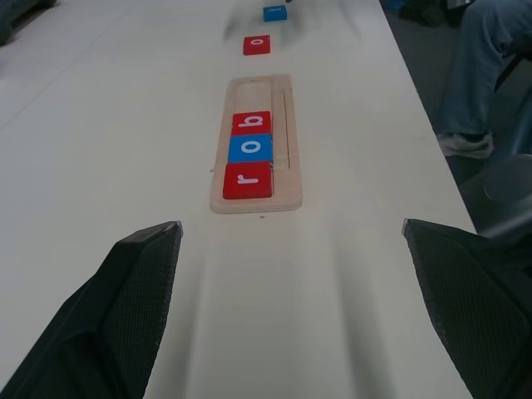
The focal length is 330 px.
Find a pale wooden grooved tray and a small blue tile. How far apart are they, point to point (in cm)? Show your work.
Pale wooden grooved tray: at (261, 93), depth ≈ 29.3 cm
Small blue tile: at (252, 147), depth ≈ 23.9 cm
Difference in the image plane ≈ 5.8 cm
Depth difference = 29.3 - 23.9 = 5.4 cm
Straight-line distance = √(difference in the image plane² + depth difference²) = √(5.8² + 5.4²) = 7.9 cm
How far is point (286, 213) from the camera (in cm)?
20.5
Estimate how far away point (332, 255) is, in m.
0.182
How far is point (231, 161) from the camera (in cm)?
23.0
